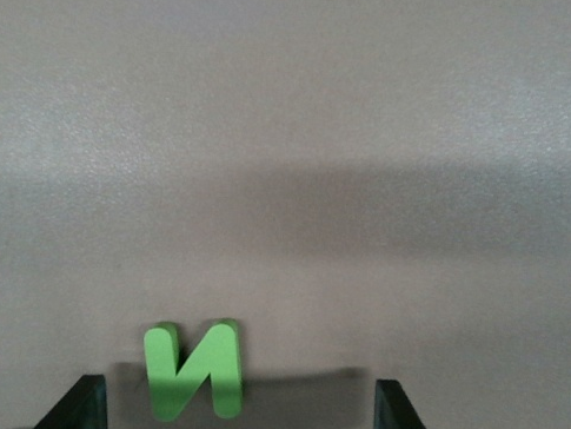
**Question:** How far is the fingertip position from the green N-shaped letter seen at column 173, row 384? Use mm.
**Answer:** Roughly 29 mm.

